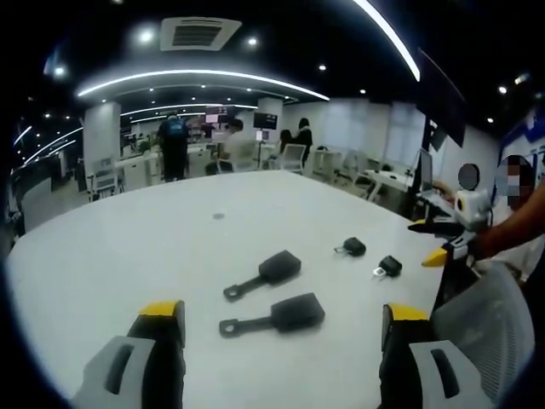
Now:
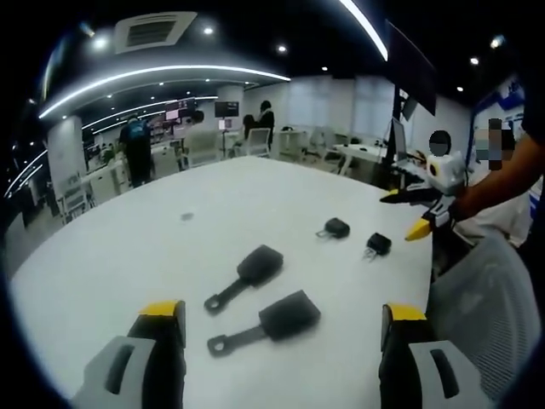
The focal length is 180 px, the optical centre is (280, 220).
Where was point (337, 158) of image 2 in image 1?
[367, 183]
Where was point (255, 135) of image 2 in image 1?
[291, 151]
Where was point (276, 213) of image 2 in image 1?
[301, 226]
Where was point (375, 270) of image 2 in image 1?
[383, 289]
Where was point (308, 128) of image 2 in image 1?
[343, 150]
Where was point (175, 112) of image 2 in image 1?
[215, 116]
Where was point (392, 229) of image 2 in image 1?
[407, 255]
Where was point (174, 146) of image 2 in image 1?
[211, 149]
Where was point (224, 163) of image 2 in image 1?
[258, 173]
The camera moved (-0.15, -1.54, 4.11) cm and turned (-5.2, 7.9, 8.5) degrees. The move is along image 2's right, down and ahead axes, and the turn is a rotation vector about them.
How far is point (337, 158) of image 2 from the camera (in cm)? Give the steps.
In image 1: (367, 183)
Lens distortion: too large to triangulate
Estimated depth ≈ 253.7 cm
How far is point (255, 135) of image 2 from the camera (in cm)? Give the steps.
In image 1: (291, 151)
Lens distortion: too large to triangulate
Estimated depth ≈ 274.9 cm
